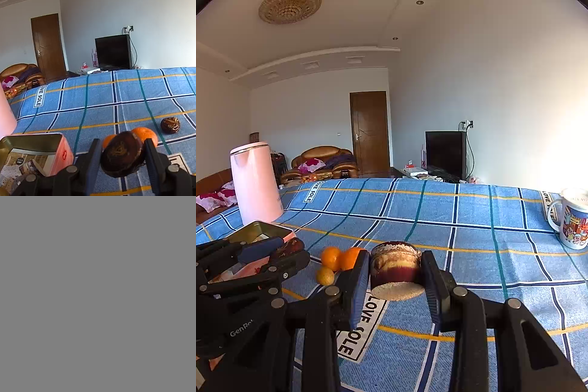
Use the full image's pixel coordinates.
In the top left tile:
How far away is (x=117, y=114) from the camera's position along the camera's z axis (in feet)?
1.04

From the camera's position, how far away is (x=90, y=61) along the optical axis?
9.583 feet

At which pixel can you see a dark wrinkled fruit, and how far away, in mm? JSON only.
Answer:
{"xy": [122, 157], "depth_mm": 98}

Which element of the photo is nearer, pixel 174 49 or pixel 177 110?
pixel 177 110

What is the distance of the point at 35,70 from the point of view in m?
3.30

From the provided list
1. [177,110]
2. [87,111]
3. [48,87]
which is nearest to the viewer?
[177,110]

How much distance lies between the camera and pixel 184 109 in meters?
0.28

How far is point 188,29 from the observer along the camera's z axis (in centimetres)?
97.1

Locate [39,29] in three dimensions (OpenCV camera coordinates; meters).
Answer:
(-1.852, -2.082, 3.660)

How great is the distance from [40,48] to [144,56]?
11.282ft

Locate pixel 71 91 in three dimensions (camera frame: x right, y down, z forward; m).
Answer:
(-0.078, -0.020, 0.408)

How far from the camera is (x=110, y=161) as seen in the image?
0.333 ft

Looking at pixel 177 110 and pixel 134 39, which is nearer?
pixel 177 110

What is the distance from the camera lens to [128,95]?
36.7 cm

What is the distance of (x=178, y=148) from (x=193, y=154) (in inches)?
1.06

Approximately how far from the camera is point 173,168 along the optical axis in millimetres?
67

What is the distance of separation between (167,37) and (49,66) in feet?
12.21

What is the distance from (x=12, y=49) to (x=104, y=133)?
428.9cm
